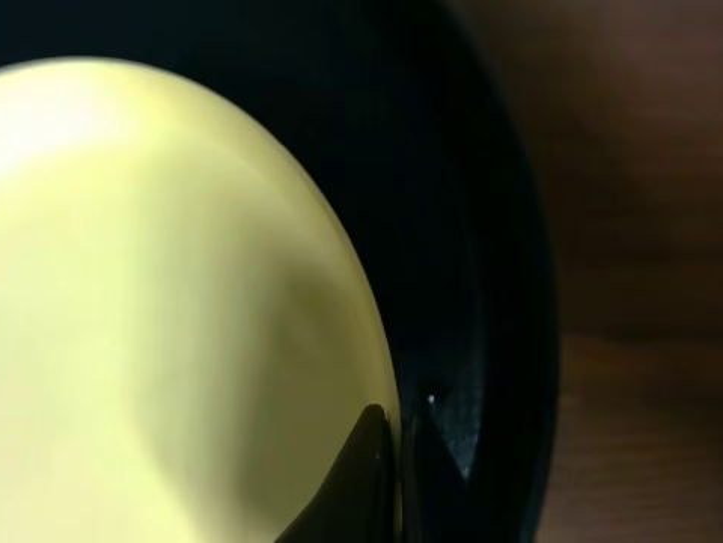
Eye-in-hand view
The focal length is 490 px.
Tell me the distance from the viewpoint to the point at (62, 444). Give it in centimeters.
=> The camera is 11.2cm from the point at (62, 444).
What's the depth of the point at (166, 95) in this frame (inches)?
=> 4.3in, roughly.
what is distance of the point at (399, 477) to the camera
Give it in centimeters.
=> The camera is 7.0cm from the point at (399, 477).
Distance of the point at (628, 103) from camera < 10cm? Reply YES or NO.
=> NO
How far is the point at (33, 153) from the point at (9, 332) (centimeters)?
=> approx 4.2cm
